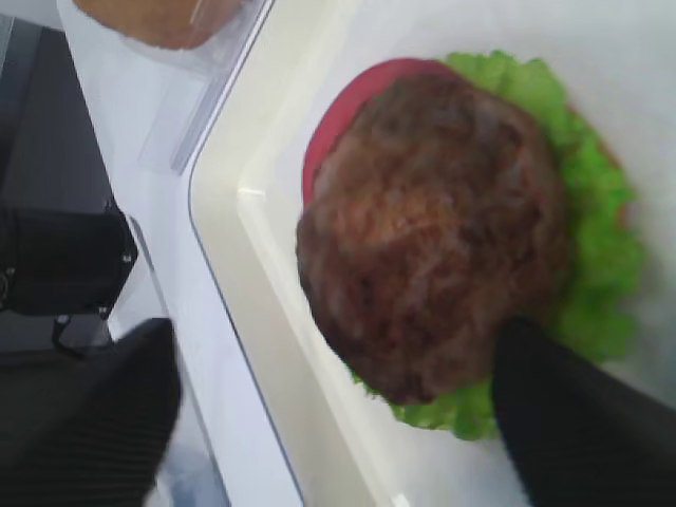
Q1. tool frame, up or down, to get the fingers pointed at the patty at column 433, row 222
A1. up

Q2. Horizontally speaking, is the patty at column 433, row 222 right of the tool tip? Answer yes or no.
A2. Yes

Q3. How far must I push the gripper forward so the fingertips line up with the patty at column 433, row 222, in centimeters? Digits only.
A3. 2.4

